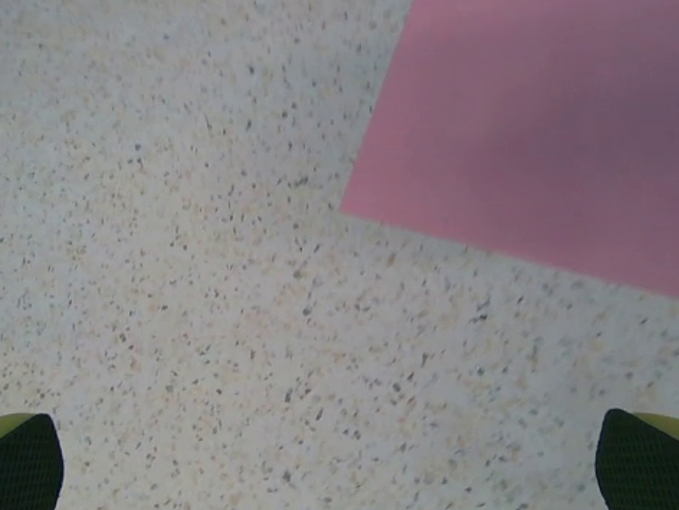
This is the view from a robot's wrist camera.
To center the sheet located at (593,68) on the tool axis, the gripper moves 4.2in right and 1.2in up.
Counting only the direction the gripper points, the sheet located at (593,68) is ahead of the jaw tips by 6.4in.
